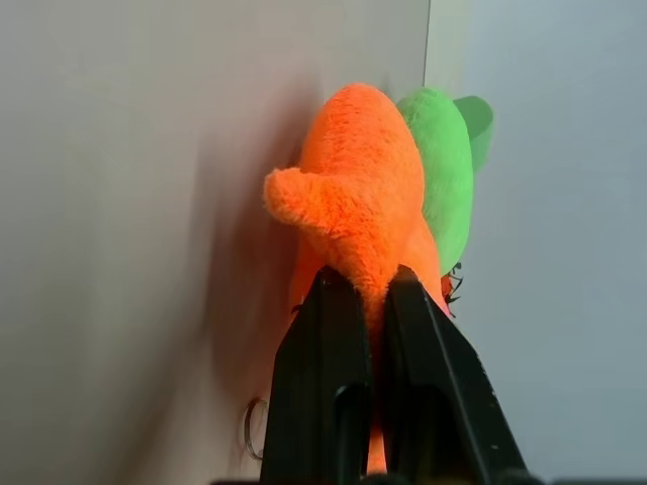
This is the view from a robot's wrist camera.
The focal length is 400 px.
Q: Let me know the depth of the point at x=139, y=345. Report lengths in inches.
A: The point at x=139, y=345 sits about 3.0 inches away.
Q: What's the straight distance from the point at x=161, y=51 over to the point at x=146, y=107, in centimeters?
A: About 1.1 centimeters apart.
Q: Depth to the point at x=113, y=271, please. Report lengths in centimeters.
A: I'd say 7.2 centimeters.
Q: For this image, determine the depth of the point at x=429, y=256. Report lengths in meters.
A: Approximately 0.114 meters.
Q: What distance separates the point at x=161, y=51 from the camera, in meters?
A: The camera is 0.074 meters from the point at x=161, y=51.
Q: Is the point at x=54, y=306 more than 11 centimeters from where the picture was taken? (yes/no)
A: no
